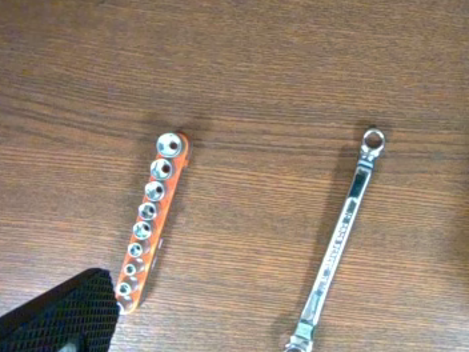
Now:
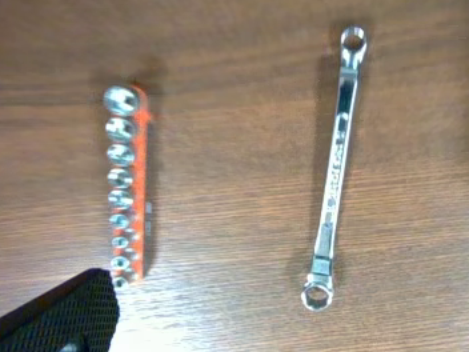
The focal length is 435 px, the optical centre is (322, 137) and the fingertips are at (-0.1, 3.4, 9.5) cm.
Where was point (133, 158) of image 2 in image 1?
[163, 195]
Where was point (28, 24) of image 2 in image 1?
[105, 63]
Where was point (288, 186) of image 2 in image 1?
[290, 250]
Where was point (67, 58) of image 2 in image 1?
[129, 97]
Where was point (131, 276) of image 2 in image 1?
[127, 305]
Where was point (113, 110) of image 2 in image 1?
[160, 151]
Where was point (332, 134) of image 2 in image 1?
[340, 214]
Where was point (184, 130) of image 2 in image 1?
[211, 181]
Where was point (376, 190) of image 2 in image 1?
[366, 270]
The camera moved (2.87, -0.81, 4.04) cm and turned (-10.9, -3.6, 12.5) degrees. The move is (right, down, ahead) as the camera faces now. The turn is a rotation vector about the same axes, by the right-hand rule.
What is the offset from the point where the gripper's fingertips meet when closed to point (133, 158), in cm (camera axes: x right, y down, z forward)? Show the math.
In image 1: (163, 195)
Lens distortion: small
Corrected for the turn = (163, 195) rotated by (10.9, 3.6, -12.5) degrees = (202, 141)
Disparity in x = 202 - 133 = 69 px
Pixels from centre = 202 - 322 = -120 px
Depth = (focal length * move right - pixels from centre * move ahead) / disparity = (435 * 2.87 - (-120) * 4.04) / 69 = (1248.45 - (-484.8)) / 69 = 1733.25 / 69 = 25.1 cm
Right of the camera = (x - centre x) * depth / focal length = (133 - 322) * 25.1 / 435 = -10.9 cm
Down from the camera = (y - centre y) * depth / focal length = (158 - 137) * 25.1 / 435 = 1.2 cm
Offset = (right, down, depth) - fingertips = (-10.9, 1.2, 25.1) - (-0.1, 3.4, 9.5) = (-10.8, -2.2, 15.6) cm
Would closing now pinch that exact spot? no
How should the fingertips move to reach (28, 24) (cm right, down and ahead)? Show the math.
In image 1: (105, 63)
Lens distortion: small
Corrected for the turn = (105, 63) rotated by (10.9, 3.6, -12.5) degrees = (110, 26)
Disparity in x = 110 - 28 = 82 px
Pixels from centre = 110 - 322 = -212 px
Depth = (focal length * move right - pixels from centre * move ahead) / disparity = (435 * 2.87 - (-212) * 4.04) / 82 = (1248.45 - (-856.48)) / 82 = 2104.93 / 82 = 25.7 cm
Right of the camera: about -17.6 cm
Down from the camera: about -6.7 cm
Offset = (right, down, depth) - fingertips = (-17.6, -6.7, 25.7) - (-0.1, 3.4, 9.5) = (-17.5, -10.1, 16.2) cm
Would closing now pinch that exact spot? no
